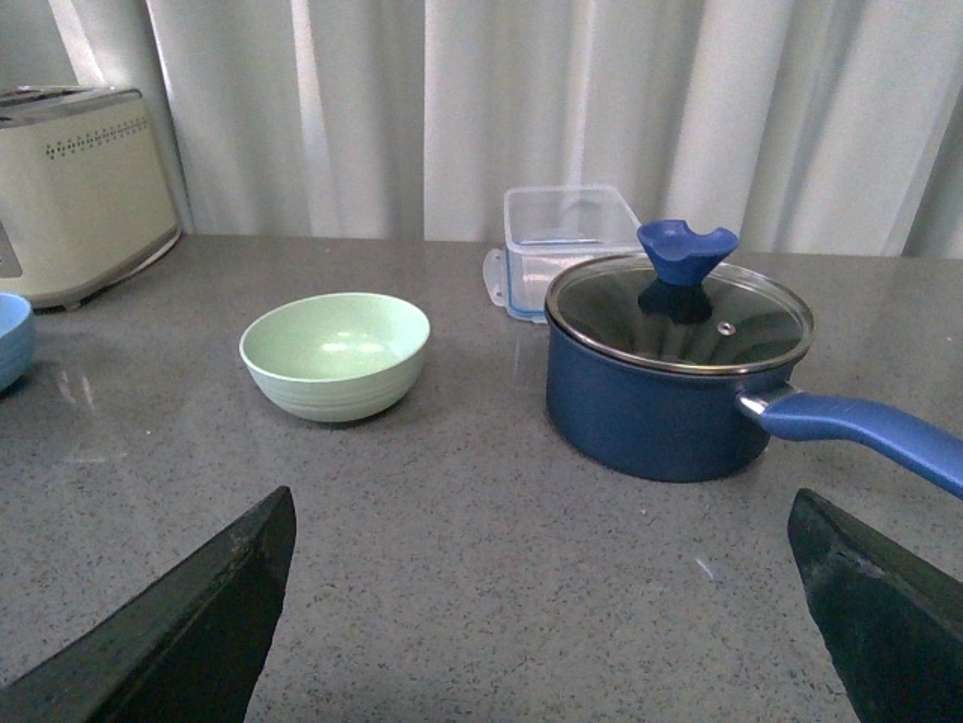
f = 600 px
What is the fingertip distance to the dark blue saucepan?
around 10.4 inches
